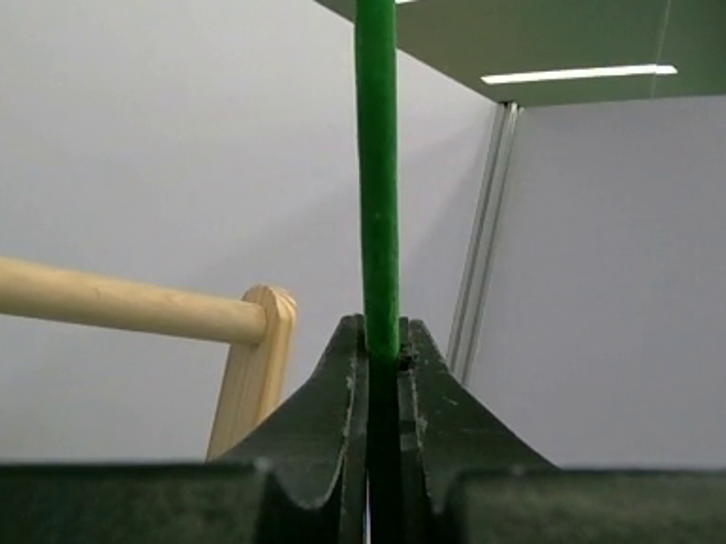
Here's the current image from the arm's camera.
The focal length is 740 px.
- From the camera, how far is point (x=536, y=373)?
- The estimated depth of point (x=536, y=373) from the camera is 102.5 centimeters.
